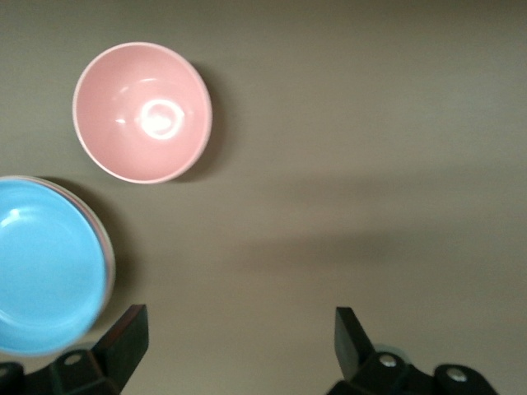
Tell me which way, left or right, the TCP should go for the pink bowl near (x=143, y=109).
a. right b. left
b.
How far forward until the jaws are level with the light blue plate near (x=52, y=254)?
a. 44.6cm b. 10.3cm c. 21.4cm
c.
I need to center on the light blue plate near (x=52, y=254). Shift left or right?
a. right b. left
b.
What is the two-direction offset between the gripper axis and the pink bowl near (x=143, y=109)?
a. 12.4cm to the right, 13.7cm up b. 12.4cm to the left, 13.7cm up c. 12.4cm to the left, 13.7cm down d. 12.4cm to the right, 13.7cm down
b.
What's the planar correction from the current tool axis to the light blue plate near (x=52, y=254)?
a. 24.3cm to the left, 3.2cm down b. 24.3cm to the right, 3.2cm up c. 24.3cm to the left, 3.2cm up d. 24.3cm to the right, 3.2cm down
a.
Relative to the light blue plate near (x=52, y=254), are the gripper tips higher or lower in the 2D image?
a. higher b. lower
b.
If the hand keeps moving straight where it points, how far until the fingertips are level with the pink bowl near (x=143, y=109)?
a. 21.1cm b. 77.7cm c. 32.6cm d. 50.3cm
a.
